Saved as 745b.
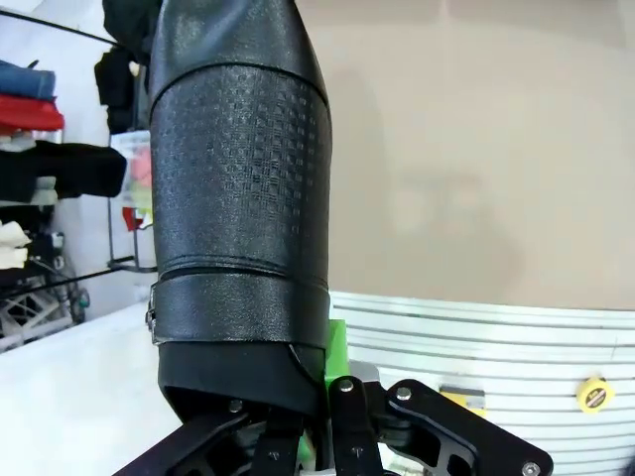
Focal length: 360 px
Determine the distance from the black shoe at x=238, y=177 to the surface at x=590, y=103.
Roughly 0.375m.
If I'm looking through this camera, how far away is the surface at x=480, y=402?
Roughly 0.476m.
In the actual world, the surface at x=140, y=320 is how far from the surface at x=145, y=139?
Roughly 0.777m.
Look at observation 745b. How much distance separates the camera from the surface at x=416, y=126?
Roughly 0.349m.
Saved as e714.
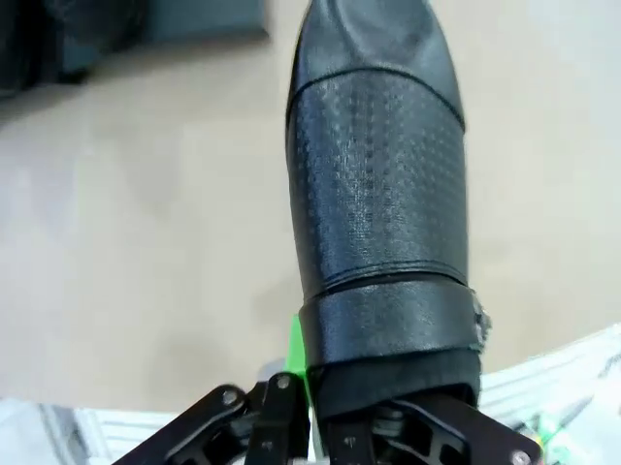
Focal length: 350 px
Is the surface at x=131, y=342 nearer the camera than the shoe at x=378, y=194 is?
Nope.
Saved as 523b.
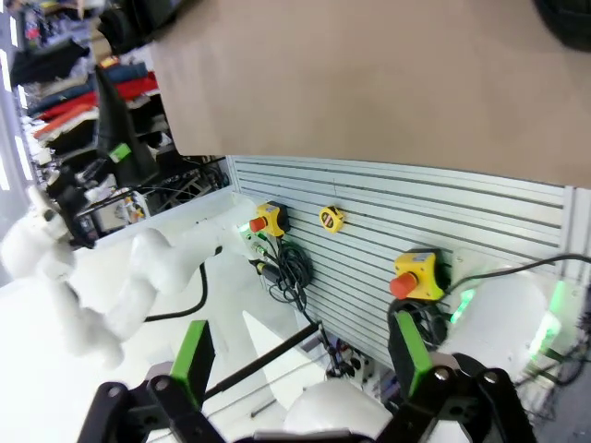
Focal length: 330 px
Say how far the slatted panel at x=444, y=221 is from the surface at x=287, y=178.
Roughly 0.451m.
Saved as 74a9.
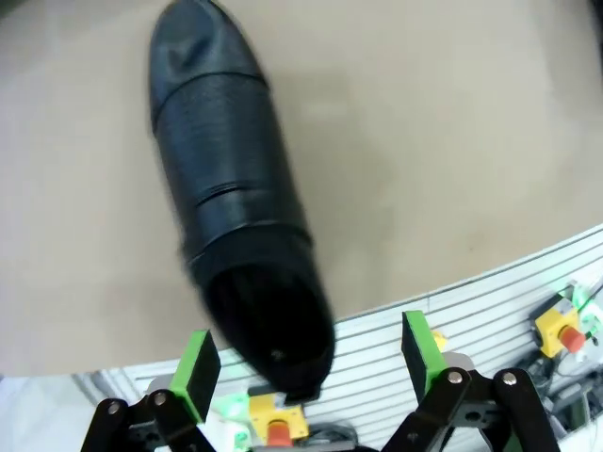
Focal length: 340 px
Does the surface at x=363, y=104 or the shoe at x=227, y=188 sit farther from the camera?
The surface at x=363, y=104.
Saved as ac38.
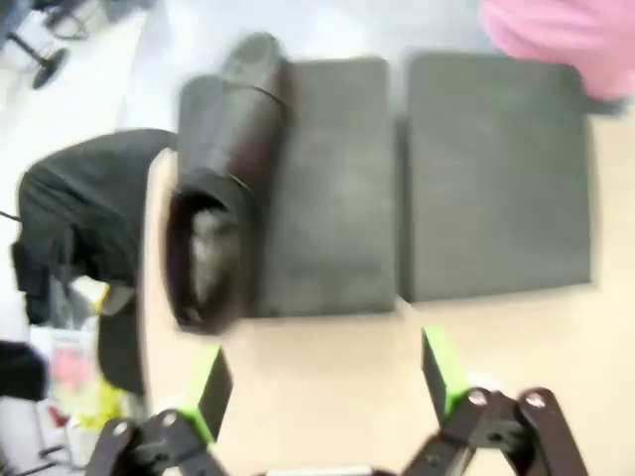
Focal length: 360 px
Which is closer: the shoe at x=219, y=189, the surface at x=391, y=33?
The shoe at x=219, y=189.
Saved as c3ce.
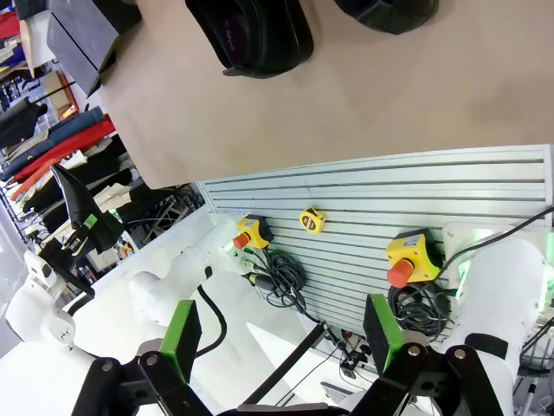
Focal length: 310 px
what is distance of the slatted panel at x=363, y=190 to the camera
Roughly 0.582m.
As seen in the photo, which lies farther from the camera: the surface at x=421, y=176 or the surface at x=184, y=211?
The surface at x=184, y=211.
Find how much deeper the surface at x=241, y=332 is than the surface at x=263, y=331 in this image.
Roughly 0.211m.
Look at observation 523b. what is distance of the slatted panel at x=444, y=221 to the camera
Roughly 0.537m.
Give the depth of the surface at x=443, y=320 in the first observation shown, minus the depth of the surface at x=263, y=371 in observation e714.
0.181m.
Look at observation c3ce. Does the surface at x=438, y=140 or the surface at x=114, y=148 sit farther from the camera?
The surface at x=114, y=148.
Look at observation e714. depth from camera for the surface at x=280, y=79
Roughly 0.317m.
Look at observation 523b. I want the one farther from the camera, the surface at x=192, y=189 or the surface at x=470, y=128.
The surface at x=192, y=189.
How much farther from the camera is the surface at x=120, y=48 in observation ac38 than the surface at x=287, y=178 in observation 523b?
0.756m.
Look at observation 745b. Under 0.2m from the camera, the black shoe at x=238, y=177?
Yep.
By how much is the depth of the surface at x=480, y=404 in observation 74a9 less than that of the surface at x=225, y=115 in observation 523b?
0.619m.
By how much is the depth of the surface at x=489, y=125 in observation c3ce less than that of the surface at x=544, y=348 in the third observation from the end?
0.232m.
